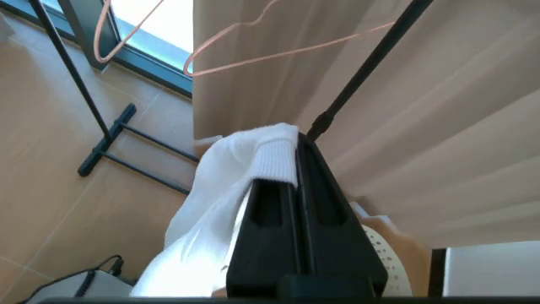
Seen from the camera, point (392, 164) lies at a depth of 0.98 m.
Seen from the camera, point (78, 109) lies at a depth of 1.32 m.
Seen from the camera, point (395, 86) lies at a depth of 0.72 m.
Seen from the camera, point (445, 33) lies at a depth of 0.56 m.
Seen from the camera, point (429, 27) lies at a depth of 0.57 m.
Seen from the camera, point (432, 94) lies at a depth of 0.68 m.
